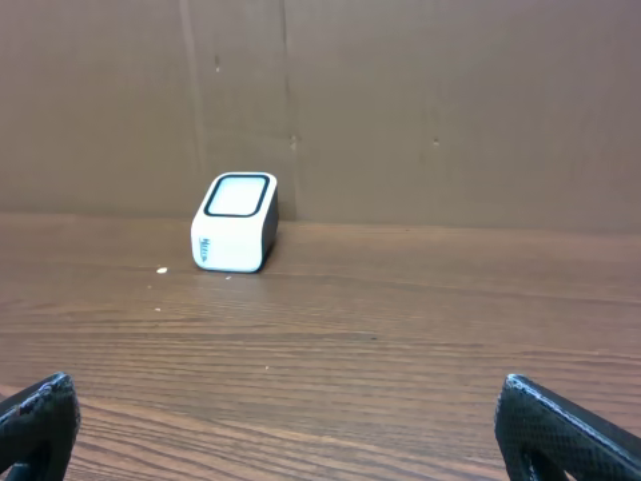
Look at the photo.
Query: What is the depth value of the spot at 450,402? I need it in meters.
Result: approximately 0.336 meters
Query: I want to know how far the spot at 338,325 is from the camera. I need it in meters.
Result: approximately 0.428 meters
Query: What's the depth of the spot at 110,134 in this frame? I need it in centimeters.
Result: approximately 67.0 centimeters
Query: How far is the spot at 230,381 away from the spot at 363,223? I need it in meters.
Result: approximately 0.349 meters
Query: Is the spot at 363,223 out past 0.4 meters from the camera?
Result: yes
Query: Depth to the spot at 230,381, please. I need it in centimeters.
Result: approximately 35.9 centimeters
